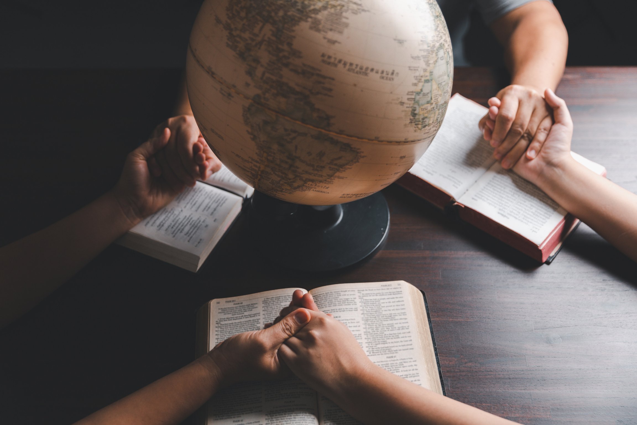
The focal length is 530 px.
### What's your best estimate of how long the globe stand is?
159 mm

